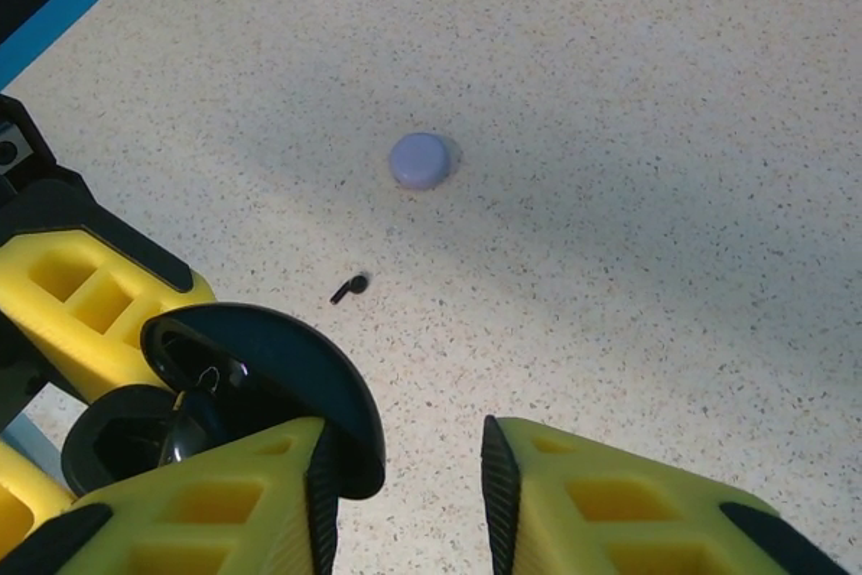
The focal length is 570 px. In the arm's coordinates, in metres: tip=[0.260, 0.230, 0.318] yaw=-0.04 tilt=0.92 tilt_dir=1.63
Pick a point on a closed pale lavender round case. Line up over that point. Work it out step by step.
Closed pale lavender round case: at (420, 159)
Going straight down, the gripper lands at: (410, 444)
Offset right in the image: about -0.027 m
Offset up in the image: about 0.246 m
Image right, in the arm's axes = (cos(yaw), sin(yaw)) = (cos(-0.04), sin(-0.04)) = (0.999, -0.040)
Image up, in the arm's axes = (-sin(yaw), cos(yaw)) = (0.040, 0.999)
Move = offset right * image right + offset up * image up = -0.027 * (0.999, -0.040) + 0.246 * (0.040, 0.999) = (-0.017, 0.247) m
Target = tip + move = (0.260, 0.230) + (-0.017, 0.247) = (0.243, 0.477) m
Length of the move = sqrt((-0.017)^2 + 0.247^2) = 0.248 m
Lined up before the move (within 0.02 m)? 0.248 >= 0.02, so no
